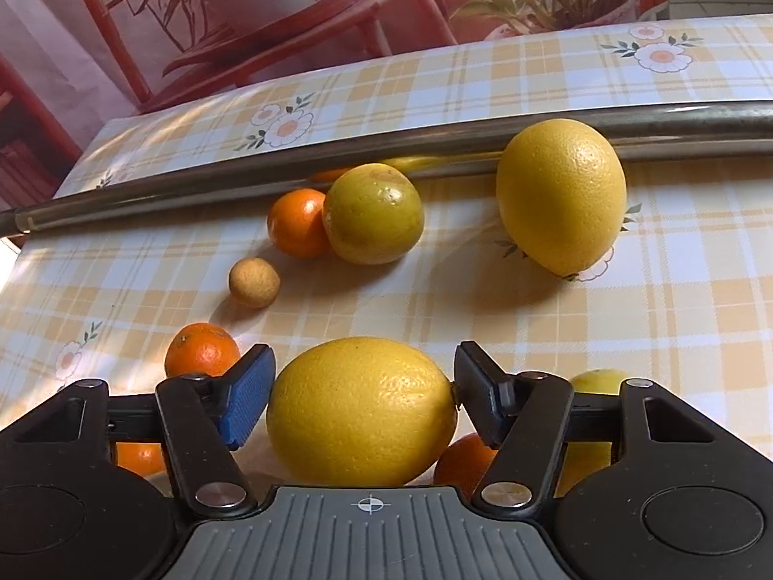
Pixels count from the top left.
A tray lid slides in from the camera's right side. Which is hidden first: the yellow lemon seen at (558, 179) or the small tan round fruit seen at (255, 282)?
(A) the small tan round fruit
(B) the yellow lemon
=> B
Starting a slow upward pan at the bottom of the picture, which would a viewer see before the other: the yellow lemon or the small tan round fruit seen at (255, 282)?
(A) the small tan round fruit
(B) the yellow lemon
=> A
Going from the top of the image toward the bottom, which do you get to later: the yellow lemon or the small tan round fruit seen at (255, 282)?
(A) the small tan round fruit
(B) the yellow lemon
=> A
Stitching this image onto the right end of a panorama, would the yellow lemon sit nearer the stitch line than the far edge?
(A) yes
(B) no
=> B
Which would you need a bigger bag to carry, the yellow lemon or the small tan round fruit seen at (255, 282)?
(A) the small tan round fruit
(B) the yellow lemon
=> B
